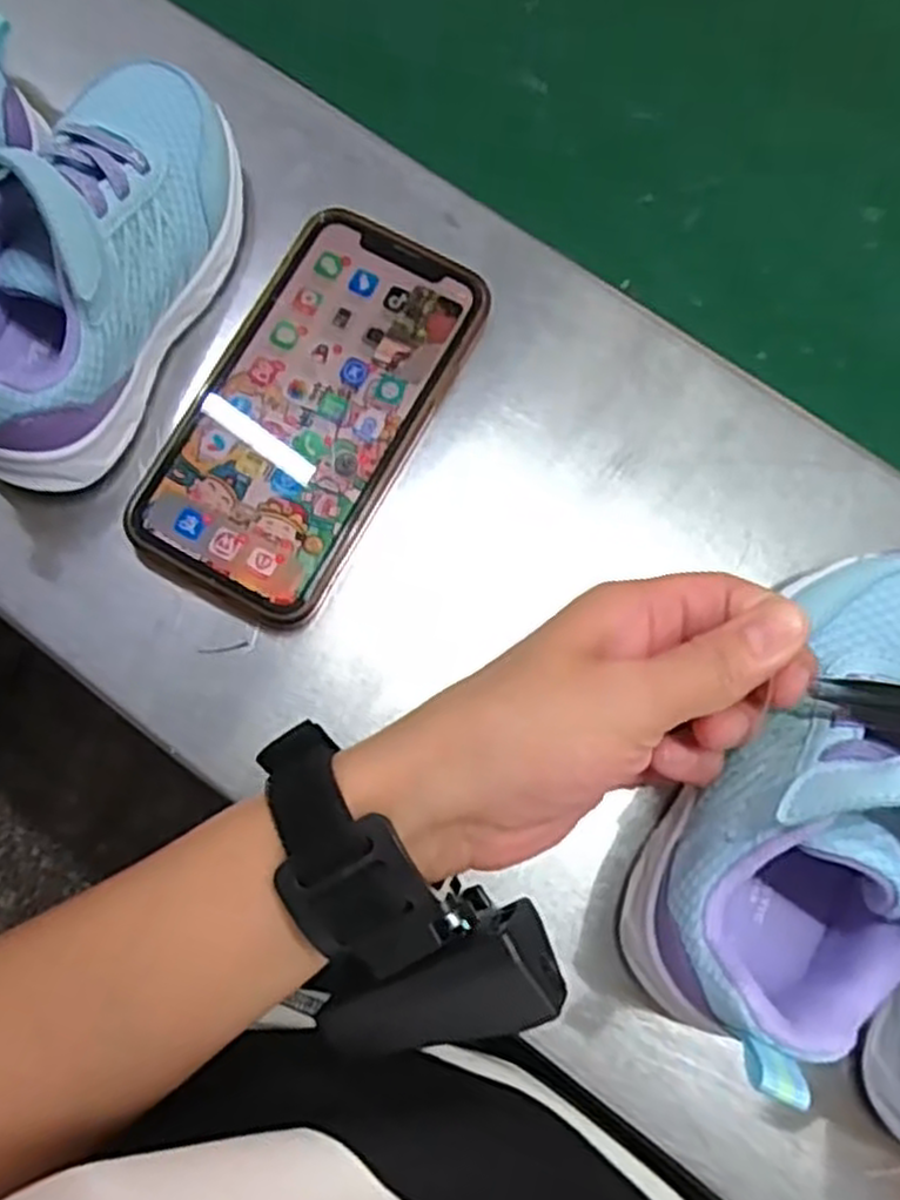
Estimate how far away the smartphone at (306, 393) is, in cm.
32.5
